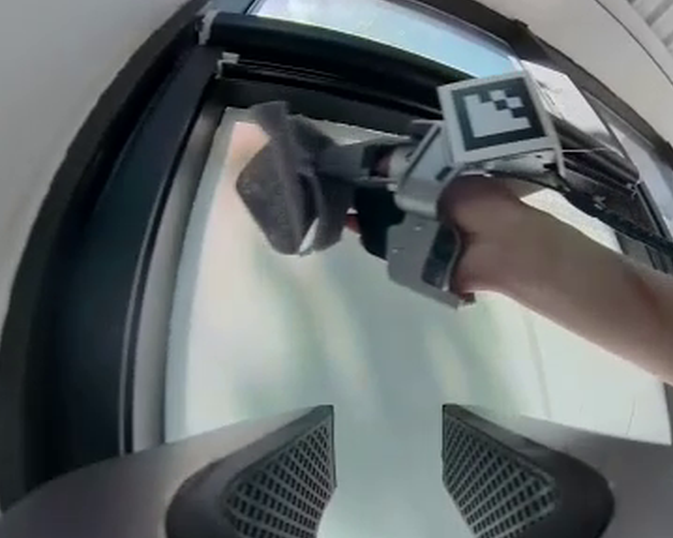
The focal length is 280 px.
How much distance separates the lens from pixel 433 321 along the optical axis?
1.059 ft

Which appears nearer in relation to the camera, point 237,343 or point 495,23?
point 237,343

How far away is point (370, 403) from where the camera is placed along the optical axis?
27.4 centimetres

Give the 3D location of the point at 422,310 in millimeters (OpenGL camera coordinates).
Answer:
(102, -50, -326)

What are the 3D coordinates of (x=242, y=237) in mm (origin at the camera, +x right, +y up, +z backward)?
(-105, 35, -315)

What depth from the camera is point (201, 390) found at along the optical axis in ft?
0.82

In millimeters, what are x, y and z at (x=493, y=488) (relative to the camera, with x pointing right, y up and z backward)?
(46, -70, -67)

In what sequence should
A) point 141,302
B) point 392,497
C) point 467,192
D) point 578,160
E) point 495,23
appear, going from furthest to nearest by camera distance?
point 495,23
point 578,160
point 392,497
point 141,302
point 467,192

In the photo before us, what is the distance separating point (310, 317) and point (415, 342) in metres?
0.12

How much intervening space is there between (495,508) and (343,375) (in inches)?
8.73

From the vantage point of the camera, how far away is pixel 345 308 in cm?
30.9

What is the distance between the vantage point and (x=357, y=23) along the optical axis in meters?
0.60

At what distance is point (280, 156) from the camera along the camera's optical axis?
218 mm

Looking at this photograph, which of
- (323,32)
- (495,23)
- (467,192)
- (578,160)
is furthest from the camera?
(495,23)

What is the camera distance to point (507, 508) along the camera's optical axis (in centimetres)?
5.9

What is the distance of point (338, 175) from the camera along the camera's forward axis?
9.27 inches

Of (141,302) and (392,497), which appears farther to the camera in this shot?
(392,497)

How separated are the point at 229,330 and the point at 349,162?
7.69 inches

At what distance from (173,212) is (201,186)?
8.8cm

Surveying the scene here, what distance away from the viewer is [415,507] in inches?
9.26

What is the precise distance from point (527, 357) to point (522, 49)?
3.871ft

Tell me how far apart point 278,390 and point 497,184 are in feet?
0.85

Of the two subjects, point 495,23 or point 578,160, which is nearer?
point 578,160
